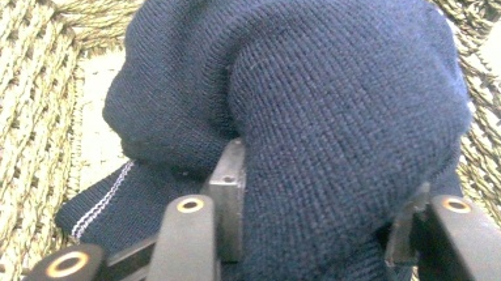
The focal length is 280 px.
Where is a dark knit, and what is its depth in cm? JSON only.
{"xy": [310, 69], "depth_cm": 7.3}
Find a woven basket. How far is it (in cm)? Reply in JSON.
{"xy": [64, 21], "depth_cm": 21.5}
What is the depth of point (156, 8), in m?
0.095
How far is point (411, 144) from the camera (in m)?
0.066
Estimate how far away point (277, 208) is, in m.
0.071
